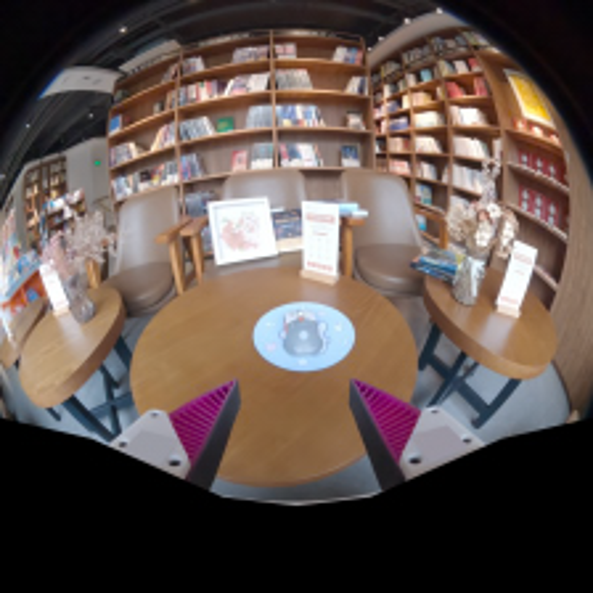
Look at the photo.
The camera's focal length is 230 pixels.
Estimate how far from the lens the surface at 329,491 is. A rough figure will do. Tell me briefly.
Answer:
22 in from the camera.
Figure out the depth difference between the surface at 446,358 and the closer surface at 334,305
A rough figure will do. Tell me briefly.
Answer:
18 in.
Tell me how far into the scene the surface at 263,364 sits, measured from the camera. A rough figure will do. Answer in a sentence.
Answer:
I'd estimate 16 in.
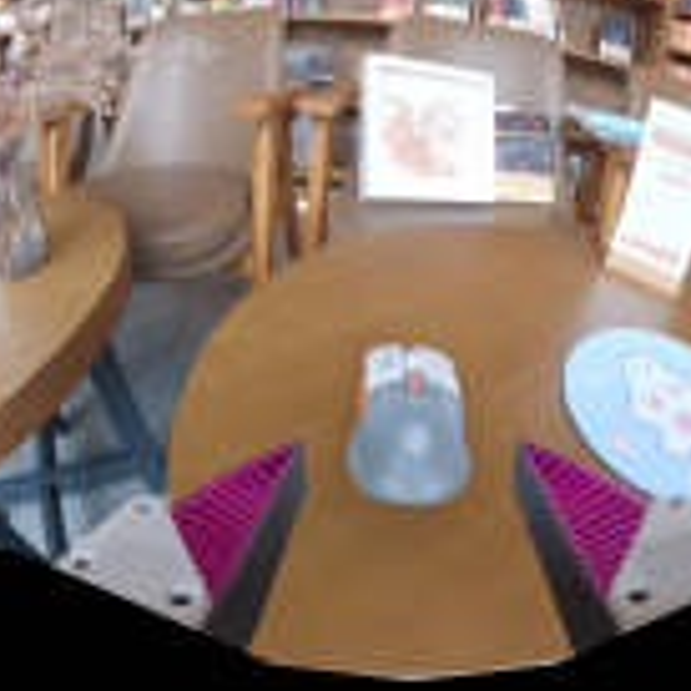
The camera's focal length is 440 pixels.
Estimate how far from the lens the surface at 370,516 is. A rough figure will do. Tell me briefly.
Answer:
9 in from the camera.
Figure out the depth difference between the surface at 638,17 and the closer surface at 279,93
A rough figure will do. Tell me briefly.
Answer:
24 in.
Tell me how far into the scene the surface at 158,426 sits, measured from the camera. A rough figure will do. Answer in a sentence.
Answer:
I'd estimate 37 in.
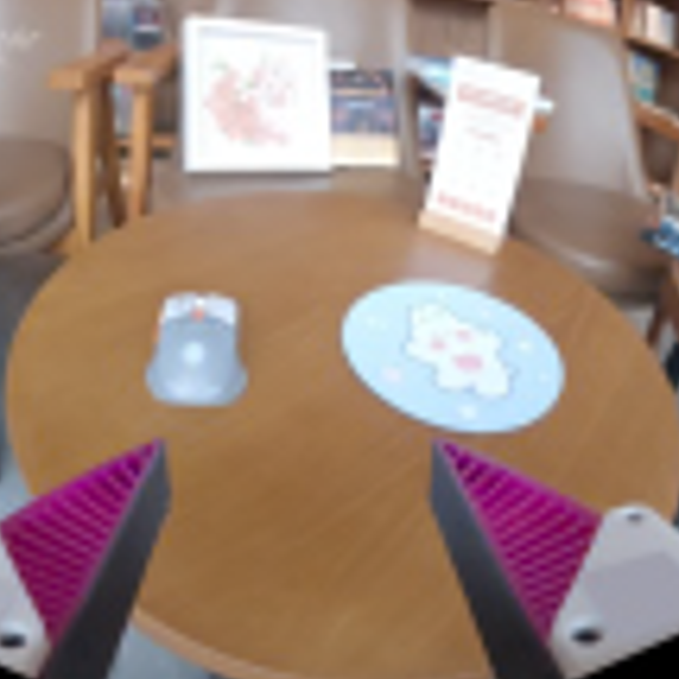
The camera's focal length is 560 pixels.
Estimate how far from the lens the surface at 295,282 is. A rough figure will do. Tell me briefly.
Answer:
21 in from the camera.
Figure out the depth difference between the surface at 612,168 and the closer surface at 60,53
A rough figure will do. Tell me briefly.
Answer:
11 in.
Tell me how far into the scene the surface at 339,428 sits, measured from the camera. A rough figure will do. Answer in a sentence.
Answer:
I'd estimate 16 in.
